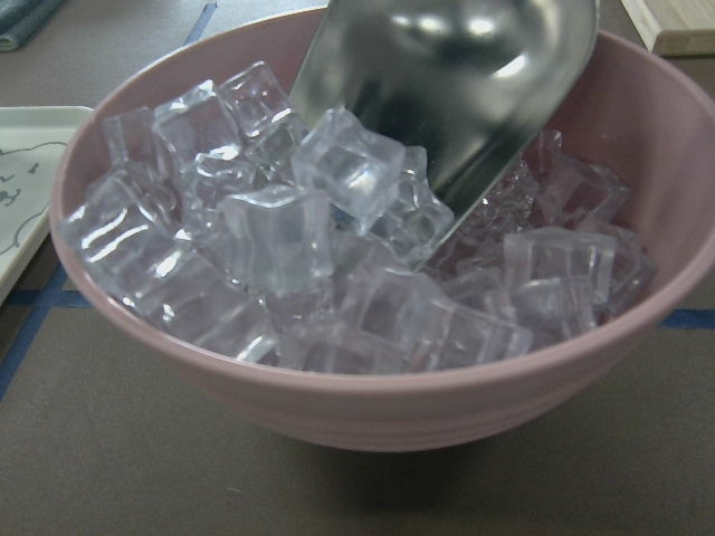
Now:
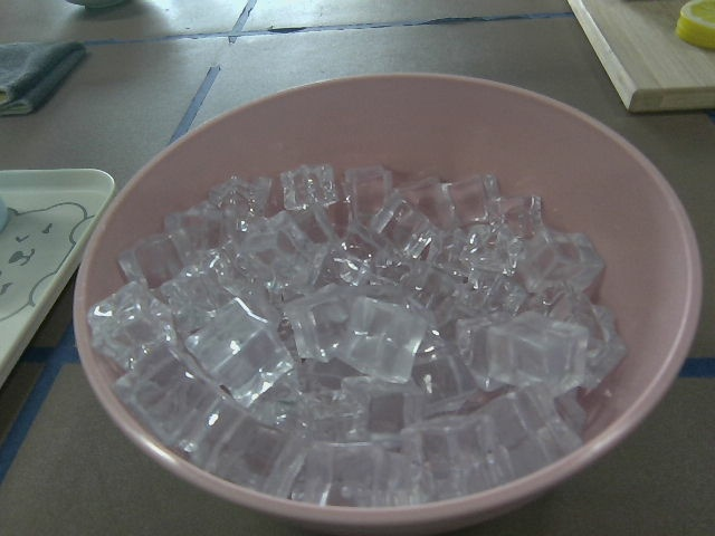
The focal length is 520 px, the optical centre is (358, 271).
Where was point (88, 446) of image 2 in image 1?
[77, 389]
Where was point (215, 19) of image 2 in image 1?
out of view
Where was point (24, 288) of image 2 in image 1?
[9, 229]
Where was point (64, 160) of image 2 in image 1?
[51, 98]
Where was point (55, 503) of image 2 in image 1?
[42, 446]
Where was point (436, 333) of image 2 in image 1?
moved
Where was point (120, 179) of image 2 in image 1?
hidden
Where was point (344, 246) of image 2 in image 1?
moved
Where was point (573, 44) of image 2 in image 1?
out of view
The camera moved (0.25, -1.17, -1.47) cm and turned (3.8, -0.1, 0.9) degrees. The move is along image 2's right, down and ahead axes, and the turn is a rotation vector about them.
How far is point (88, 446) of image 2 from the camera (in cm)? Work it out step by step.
In image 1: (77, 389)
Lens distortion: small
Without the rotation = (77, 389) rotated by (-3.8, 0.1, -0.9) degrees = (75, 430)
Parallax in y = 430 − 446 = -16 px
Pixels from centre = 430 − 271 = 159 px
Depth = (focal length × move down − pixels from centre × move ahead) ÷ parallax = (520 × (-1.17) − 159 × (-1.47)) ÷ (-16) = (-608.4 − (-233.73)) ÷ (-16) = -374.67 ÷ (-16) = 23.4 cm
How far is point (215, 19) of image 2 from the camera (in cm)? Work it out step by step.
In image 1: out of view, so can't triangulate
Depth by eye ≈ 57.1 cm
